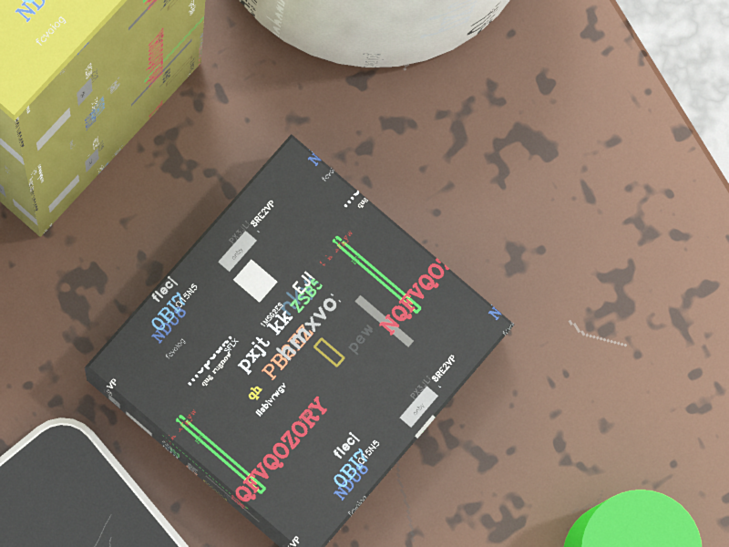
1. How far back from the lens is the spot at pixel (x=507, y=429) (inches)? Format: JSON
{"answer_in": 29.5}
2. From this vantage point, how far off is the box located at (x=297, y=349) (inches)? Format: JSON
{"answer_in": 28.4}
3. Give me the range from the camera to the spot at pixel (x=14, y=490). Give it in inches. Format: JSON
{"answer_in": 28.7}
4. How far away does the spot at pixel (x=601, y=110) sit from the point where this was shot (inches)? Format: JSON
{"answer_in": 30.1}
